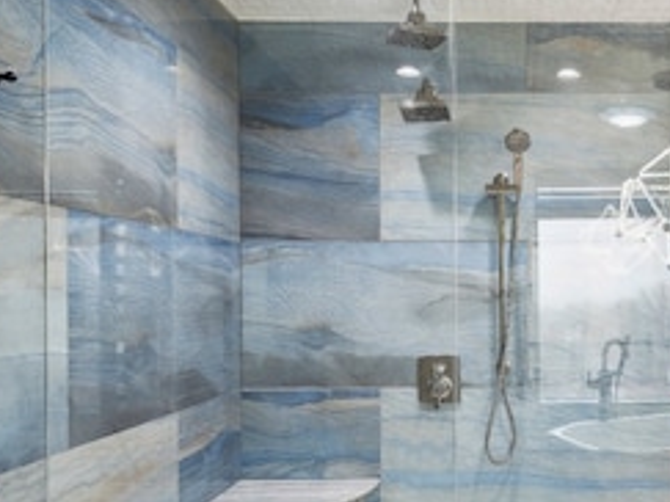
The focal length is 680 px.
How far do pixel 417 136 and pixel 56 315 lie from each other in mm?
1223

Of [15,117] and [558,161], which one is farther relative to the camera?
[558,161]

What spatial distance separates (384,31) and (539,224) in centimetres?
83

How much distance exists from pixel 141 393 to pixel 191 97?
37.9 inches

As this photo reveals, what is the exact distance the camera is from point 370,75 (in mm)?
2472

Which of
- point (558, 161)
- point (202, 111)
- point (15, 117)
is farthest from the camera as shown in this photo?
point (202, 111)

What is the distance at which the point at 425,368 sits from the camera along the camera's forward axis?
7.86 feet

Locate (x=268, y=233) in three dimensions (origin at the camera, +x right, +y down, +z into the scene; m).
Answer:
(-0.20, -0.06, 2.68)

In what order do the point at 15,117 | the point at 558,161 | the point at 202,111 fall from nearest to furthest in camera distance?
the point at 15,117, the point at 558,161, the point at 202,111

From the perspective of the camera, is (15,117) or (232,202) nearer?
(15,117)

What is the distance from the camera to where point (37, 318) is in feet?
6.01

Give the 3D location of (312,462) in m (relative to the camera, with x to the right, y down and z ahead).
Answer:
(-0.05, 0.79, 2.60)

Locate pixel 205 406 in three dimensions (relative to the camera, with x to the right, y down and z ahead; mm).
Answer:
(-395, 537, 2488)

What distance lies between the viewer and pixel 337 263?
2.61m

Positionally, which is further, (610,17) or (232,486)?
(232,486)

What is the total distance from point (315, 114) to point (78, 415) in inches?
49.7

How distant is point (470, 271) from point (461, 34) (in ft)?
2.52

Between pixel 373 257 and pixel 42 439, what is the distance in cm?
118

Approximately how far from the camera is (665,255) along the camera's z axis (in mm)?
1987

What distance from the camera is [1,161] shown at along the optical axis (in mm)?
1765

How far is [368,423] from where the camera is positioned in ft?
8.25

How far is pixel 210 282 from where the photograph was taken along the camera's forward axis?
2.53 meters

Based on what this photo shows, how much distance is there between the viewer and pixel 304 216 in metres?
2.65
